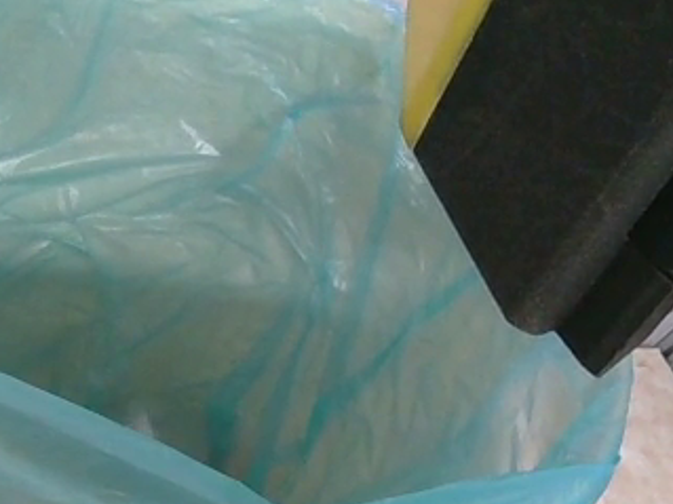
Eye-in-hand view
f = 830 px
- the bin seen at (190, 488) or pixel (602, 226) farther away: The bin seen at (190, 488)
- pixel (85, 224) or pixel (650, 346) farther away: Pixel (650, 346)
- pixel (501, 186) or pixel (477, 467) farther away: Pixel (477, 467)
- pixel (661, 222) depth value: 118 mm
